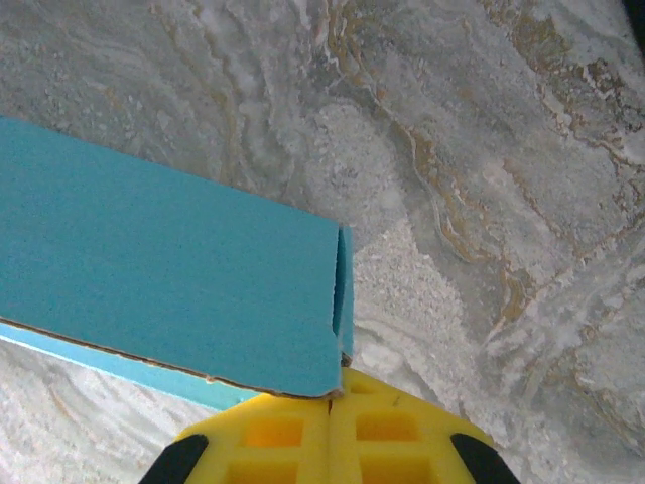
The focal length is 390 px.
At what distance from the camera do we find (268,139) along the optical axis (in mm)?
225

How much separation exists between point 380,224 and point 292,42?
0.115 meters

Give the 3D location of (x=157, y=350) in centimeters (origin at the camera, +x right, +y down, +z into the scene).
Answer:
(-3.3, 2.2, 7.9)

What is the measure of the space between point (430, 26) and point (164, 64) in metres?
0.154

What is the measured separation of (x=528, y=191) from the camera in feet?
0.753

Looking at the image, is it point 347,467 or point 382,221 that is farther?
point 382,221

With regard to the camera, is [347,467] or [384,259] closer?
[347,467]

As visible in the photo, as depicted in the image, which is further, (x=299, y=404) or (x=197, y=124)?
(x=197, y=124)

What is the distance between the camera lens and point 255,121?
8.86 inches

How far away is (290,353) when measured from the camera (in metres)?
0.084

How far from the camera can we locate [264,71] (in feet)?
0.735

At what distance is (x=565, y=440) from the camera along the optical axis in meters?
0.234

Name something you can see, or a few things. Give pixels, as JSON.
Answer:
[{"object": "box", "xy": [172, 262]}]

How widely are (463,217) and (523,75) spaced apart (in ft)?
0.296

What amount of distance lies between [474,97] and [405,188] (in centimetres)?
6.6

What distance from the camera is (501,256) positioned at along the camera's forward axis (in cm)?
23.0

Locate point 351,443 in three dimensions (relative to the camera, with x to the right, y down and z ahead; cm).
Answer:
(0.4, 3.2, 6.2)

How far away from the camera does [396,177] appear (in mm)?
228
